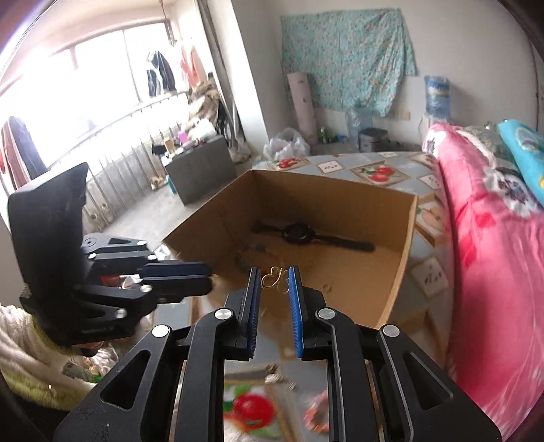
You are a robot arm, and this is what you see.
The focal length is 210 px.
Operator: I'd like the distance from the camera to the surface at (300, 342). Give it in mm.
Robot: Estimated at 71 mm.
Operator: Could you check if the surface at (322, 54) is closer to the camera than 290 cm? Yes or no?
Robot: Yes.
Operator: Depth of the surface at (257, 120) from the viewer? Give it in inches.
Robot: It's about 69.7 in away.
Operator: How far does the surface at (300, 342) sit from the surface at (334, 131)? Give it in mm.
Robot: Looks like 2274 mm.
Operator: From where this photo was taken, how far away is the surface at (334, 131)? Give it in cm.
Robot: Roughly 201.0 cm from the viewpoint.
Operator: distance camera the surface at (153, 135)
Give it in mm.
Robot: I'd estimate 2112 mm.
